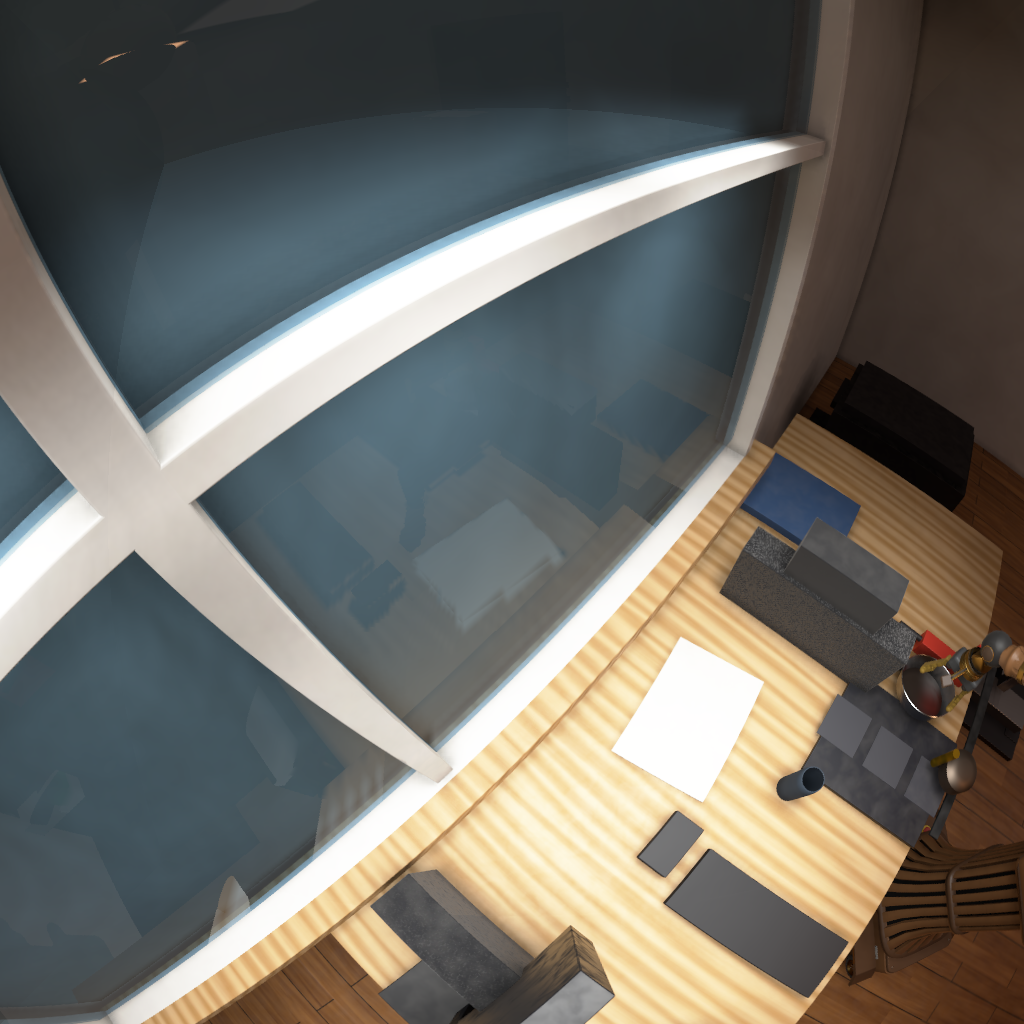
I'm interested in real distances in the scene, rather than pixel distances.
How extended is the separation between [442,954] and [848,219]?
2287 mm

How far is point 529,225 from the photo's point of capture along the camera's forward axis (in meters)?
0.322

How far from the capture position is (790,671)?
1.005 metres

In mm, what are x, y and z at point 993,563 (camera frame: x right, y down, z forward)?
(1473, 158, 1079)

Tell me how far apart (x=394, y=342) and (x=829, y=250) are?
169.9 centimetres

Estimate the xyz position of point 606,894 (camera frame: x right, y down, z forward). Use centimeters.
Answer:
(17.8, 72.1, 77.3)

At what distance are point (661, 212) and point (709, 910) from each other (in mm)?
1087

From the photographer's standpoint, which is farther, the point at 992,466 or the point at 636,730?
the point at 992,466

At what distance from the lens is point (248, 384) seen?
233 mm

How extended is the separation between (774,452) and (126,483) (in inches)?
54.59

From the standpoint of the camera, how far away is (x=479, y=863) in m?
0.829

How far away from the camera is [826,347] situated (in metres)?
2.251

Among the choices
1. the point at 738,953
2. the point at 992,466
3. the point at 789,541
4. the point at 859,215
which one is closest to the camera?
the point at 738,953

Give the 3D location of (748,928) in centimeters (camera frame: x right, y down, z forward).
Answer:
(44.6, 78.5, 67.2)

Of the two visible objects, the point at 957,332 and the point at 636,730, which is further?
the point at 957,332

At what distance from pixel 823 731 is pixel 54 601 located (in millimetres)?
1224

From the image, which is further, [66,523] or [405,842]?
[405,842]

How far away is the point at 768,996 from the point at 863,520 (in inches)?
48.02

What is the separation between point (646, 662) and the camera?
3.478 feet

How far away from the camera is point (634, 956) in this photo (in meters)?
0.687

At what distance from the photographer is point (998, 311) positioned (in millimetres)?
1778

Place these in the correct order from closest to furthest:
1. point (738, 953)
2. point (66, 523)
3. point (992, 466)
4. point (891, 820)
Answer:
1. point (66, 523)
2. point (738, 953)
3. point (891, 820)
4. point (992, 466)

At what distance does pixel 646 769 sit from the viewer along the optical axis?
2.994 feet
